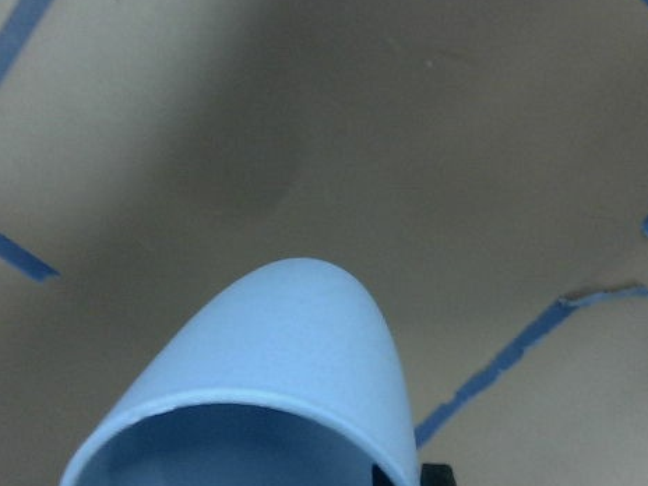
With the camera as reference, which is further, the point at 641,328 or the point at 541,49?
the point at 641,328

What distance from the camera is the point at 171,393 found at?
125 millimetres

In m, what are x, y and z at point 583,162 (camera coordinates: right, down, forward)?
(0.102, -0.032, 0.252)

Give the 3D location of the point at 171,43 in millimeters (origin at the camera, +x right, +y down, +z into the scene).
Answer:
(-56, -74, 248)

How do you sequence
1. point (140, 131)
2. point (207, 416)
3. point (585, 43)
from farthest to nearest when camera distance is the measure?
1. point (140, 131)
2. point (585, 43)
3. point (207, 416)

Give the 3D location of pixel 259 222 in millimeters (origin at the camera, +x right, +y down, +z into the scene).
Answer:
(-27, -8, 270)

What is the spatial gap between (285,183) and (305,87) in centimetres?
3.9

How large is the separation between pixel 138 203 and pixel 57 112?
1.78 inches

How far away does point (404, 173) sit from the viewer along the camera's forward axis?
0.26 m

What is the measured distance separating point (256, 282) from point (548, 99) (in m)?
0.14

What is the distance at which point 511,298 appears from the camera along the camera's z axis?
0.900ft

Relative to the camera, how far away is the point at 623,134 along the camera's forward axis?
0.25m

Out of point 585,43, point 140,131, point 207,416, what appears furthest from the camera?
point 140,131

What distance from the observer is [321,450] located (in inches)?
8.05

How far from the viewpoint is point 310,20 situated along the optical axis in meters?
0.24

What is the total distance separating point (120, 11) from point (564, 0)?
161mm

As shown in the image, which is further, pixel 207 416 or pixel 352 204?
pixel 352 204

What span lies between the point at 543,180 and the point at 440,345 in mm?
84

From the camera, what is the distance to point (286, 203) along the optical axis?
0.874ft

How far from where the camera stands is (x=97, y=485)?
0.490 ft

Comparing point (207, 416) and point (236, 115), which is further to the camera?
point (236, 115)

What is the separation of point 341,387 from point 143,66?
6.62 inches

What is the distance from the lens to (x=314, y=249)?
0.893ft
